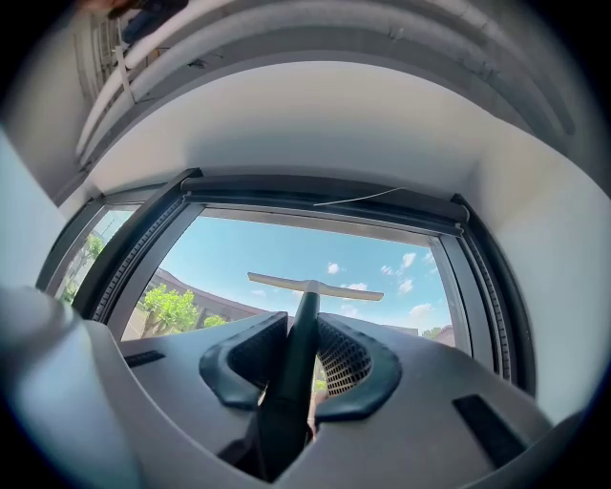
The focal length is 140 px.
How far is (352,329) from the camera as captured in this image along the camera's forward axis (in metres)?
0.07

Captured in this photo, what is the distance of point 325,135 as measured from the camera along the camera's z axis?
0.31 meters

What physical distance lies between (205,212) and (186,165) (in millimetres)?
238

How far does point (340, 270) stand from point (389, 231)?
0.524 ft

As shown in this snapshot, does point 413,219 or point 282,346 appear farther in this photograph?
point 413,219

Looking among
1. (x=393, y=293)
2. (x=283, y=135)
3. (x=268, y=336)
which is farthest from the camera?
(x=283, y=135)

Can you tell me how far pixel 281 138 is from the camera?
33.3 cm

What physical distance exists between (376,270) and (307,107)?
40.6cm

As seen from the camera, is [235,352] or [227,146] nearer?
[235,352]

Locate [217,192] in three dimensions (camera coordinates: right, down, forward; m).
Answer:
(-0.231, -0.133, 0.343)

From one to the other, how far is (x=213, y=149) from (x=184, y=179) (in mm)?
137

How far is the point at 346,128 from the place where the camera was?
0.939 ft

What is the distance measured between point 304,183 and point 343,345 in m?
0.31

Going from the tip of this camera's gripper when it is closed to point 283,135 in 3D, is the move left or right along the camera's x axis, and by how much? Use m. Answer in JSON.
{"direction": "left", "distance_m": 0.046}

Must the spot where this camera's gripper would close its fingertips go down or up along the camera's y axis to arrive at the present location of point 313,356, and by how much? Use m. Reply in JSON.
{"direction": "down", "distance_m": 0.024}

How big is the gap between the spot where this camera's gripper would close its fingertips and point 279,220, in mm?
284

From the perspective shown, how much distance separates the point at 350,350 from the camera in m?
0.07

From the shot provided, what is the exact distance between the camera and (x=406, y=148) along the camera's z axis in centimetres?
28.2

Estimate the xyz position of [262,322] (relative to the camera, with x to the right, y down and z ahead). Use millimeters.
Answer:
(-26, 51, 83)

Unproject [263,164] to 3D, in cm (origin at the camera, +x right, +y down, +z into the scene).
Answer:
(-11.9, -23.4, 39.9)

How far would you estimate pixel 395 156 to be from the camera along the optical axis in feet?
1.00

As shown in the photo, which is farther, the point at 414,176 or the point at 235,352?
the point at 414,176

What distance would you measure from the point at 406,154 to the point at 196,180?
1.959ft

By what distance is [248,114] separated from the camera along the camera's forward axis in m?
0.29

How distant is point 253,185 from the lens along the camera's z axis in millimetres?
328

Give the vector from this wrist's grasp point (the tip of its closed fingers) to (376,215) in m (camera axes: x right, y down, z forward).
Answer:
(0.163, -0.110, 0.180)

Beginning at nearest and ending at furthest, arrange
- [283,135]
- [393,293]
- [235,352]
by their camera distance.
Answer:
[235,352] < [393,293] < [283,135]
